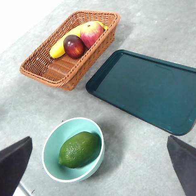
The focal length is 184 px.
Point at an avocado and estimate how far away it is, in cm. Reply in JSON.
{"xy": [80, 149], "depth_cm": 33.7}
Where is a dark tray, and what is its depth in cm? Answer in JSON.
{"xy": [155, 87], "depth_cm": 41.7}
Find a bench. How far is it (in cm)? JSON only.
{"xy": [157, 24], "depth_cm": 55.2}
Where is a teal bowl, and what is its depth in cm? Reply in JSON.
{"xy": [53, 172], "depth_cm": 32.7}
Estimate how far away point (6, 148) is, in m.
0.104
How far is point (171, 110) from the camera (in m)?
0.373
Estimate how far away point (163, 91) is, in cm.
40.5
